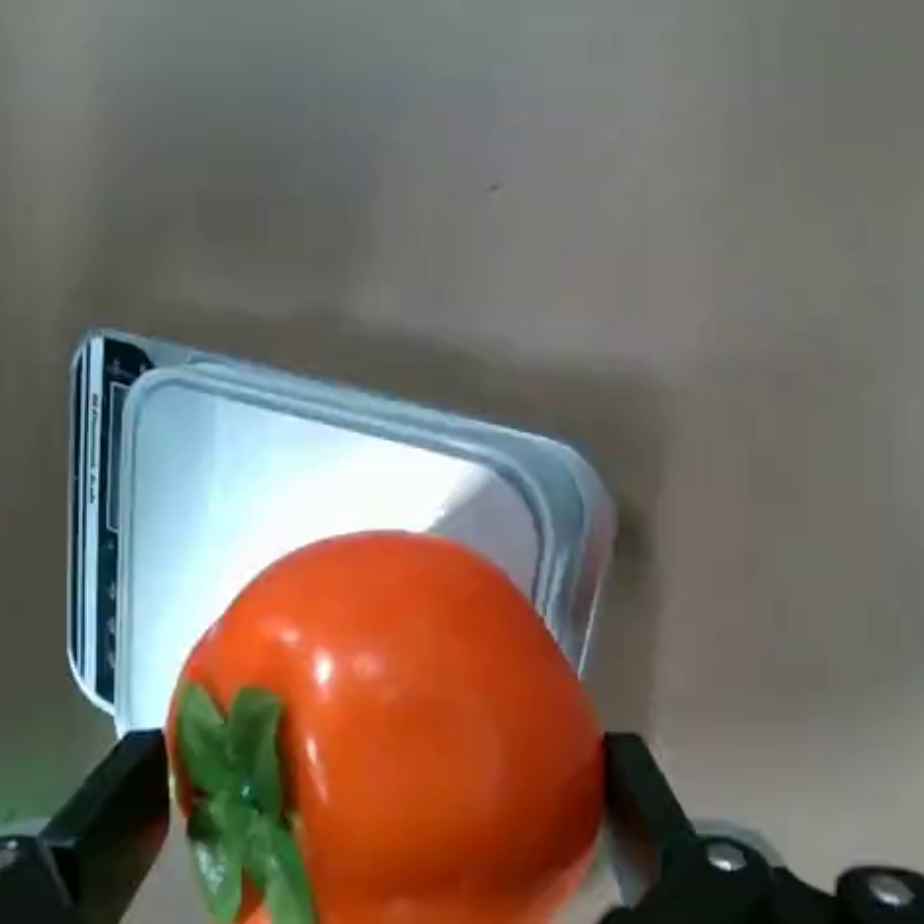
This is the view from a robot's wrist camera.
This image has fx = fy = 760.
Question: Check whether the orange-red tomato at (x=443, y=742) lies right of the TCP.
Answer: Yes

